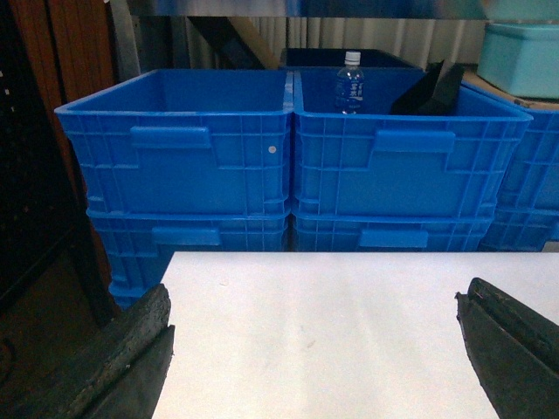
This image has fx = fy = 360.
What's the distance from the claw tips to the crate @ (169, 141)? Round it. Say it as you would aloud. Forty-one centimetres
